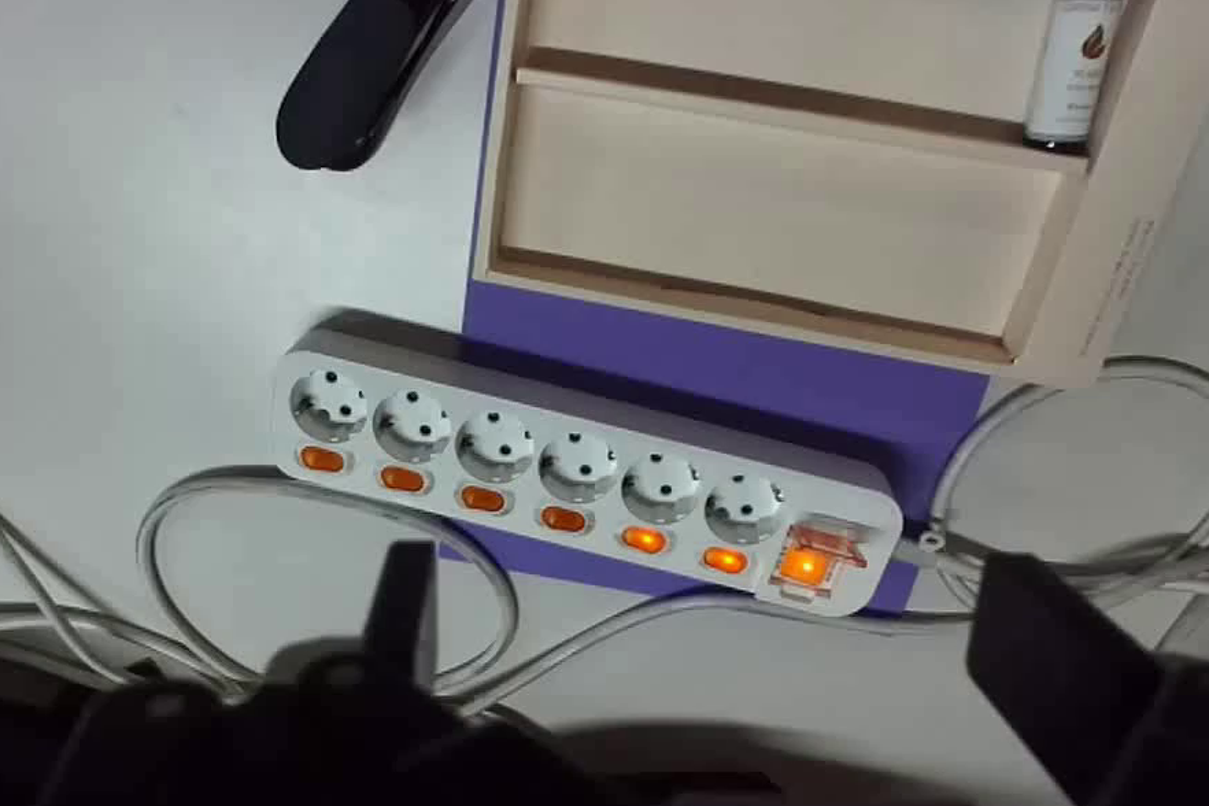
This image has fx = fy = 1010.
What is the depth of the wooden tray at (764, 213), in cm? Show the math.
Actual span ≈ 28.8 cm
Edges: (484, 177), (1178, 177)
Span in pixels = 1178 − 484 = 694 px
Depth = focal length × actual span / span in pixels = 1010 × 28.8 / 694 = 41.9 cm
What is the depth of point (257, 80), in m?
0.463
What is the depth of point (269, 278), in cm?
50.8
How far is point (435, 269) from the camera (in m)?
0.496
